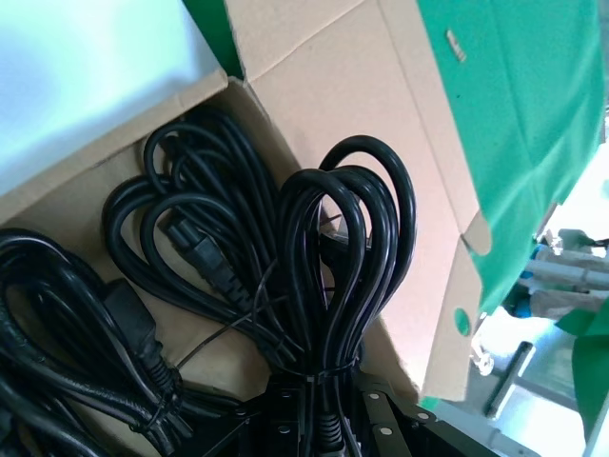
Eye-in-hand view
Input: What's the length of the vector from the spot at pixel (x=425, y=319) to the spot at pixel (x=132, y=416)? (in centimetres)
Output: Around 20.5 centimetres, point to point.
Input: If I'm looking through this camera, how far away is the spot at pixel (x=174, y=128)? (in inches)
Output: It's about 6.6 inches away.
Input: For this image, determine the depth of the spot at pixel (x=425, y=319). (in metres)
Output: I'd say 0.282 metres.
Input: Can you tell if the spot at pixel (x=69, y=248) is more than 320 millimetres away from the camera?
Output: no
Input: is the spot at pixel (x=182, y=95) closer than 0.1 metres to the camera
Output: no
